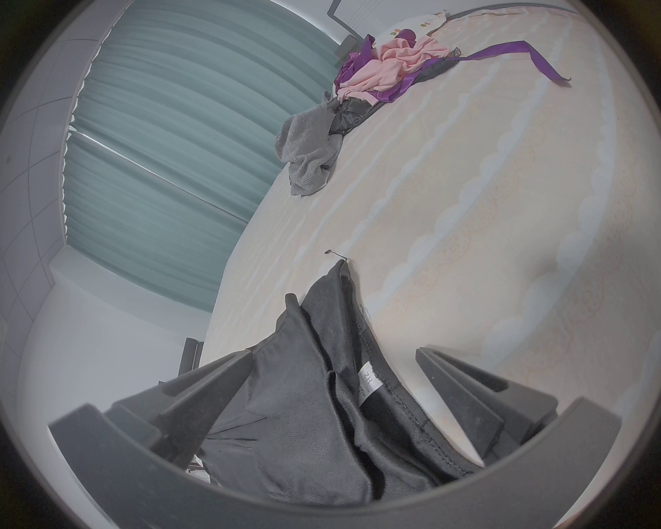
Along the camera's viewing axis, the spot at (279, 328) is 205 millimeters out.
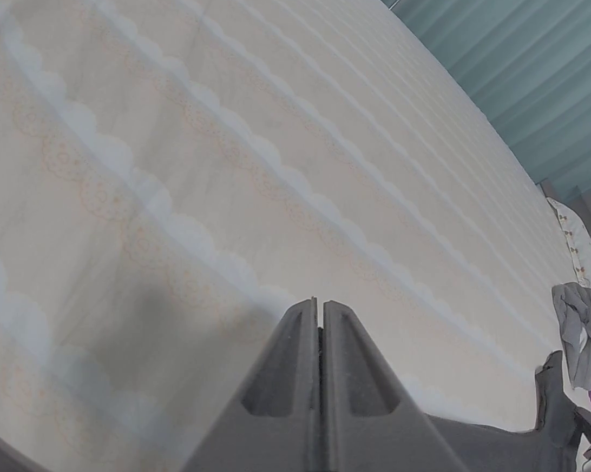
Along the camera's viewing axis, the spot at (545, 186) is 1289 millimeters out.
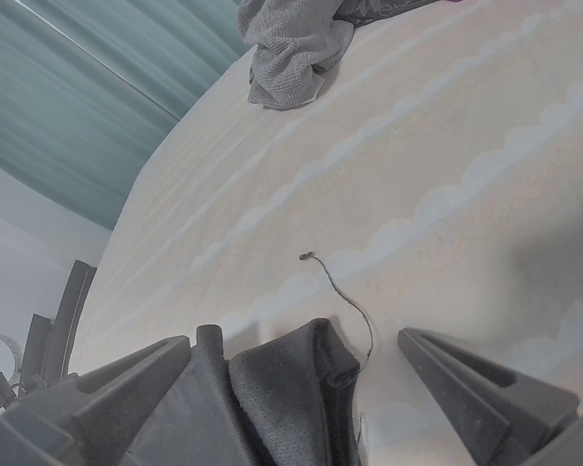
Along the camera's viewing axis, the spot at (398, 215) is 107 millimeters out.
